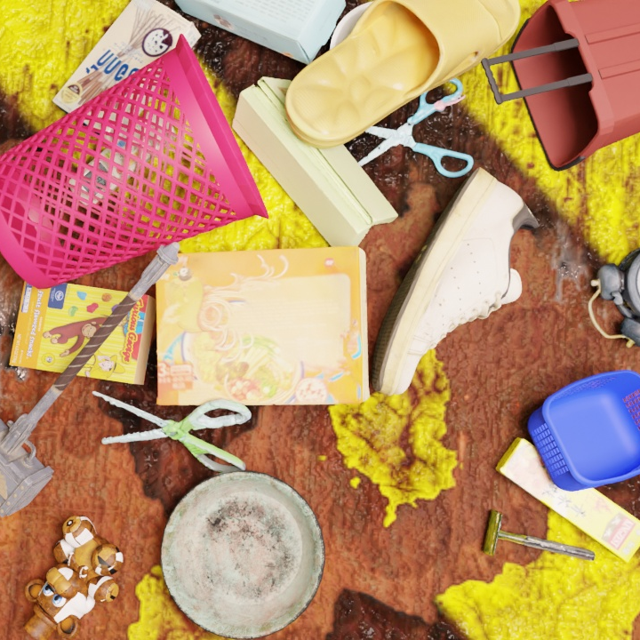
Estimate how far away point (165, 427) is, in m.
0.764
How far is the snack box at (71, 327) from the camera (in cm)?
82.3
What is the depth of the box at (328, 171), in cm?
81.3
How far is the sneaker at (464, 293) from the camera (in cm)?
79.1
